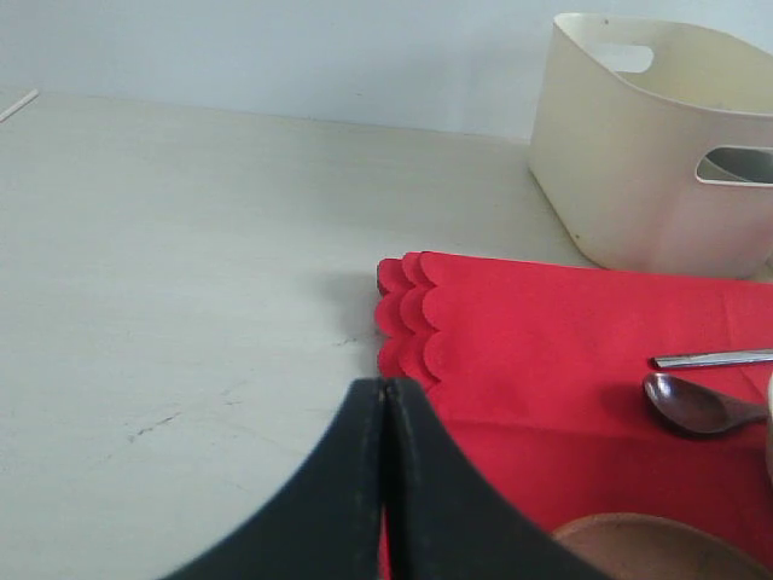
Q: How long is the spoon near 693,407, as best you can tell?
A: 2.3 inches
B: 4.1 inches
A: A
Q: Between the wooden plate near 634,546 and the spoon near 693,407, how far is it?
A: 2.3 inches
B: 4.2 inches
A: B
